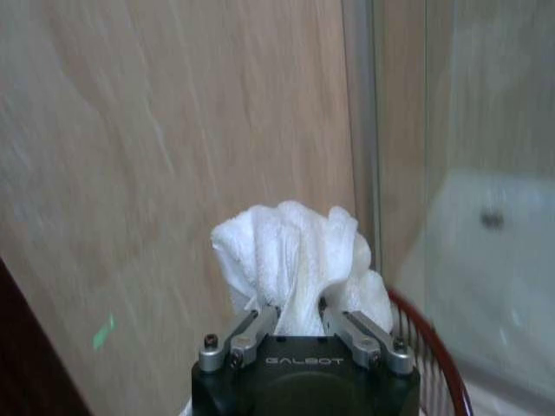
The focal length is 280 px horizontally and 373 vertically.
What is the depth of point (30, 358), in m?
0.20
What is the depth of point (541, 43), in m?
0.36
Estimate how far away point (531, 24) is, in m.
0.36
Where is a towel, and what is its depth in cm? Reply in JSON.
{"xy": [286, 256], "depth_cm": 19.0}
